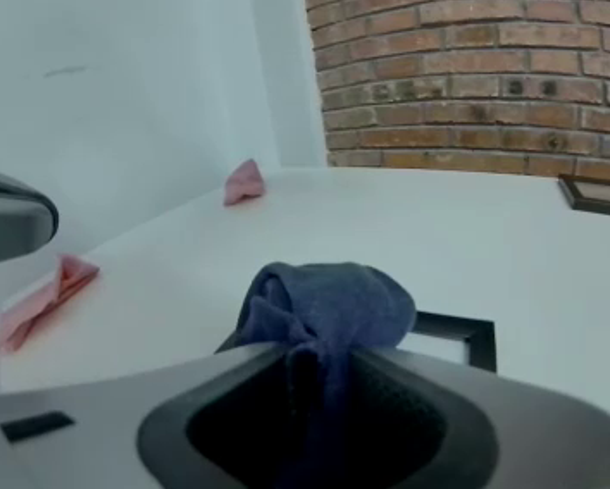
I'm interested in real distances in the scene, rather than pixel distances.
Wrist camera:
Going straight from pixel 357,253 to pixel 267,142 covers 0.469 meters.
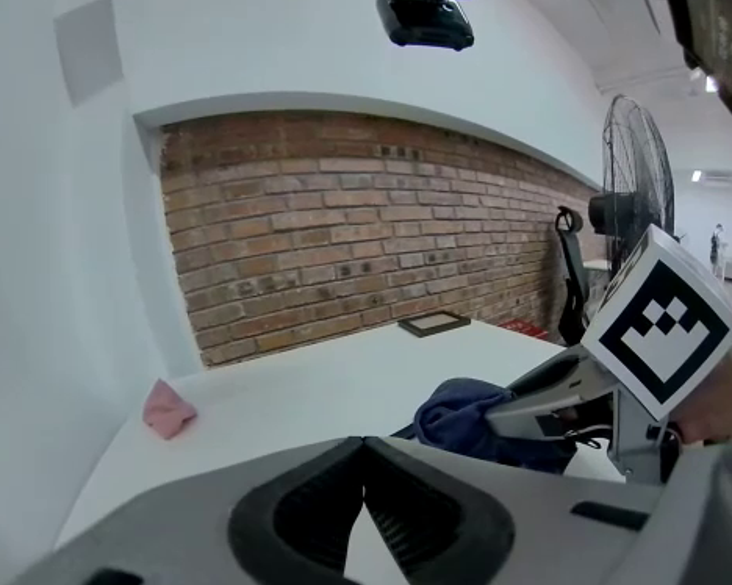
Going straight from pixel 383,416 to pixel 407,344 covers 0.228 meters.
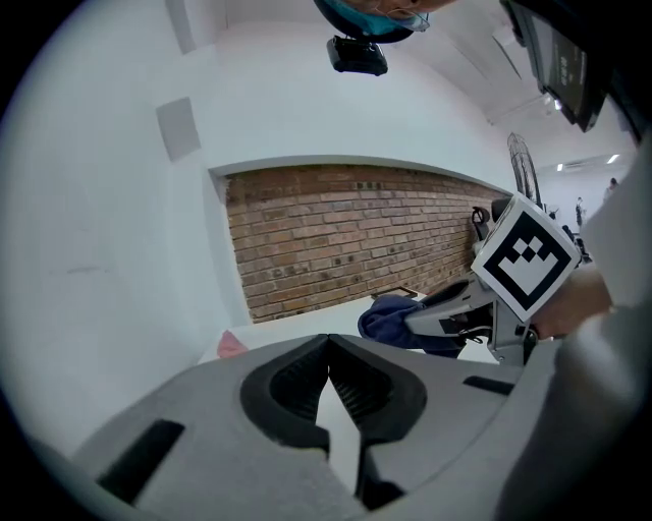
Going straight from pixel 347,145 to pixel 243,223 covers 0.634 meters.
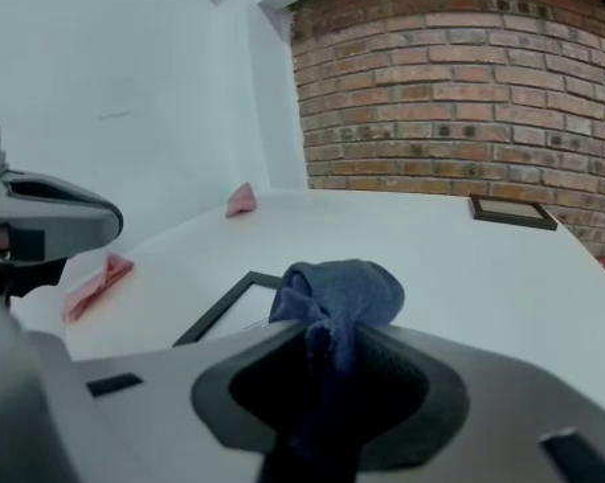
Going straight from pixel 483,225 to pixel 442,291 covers 0.182 meters.
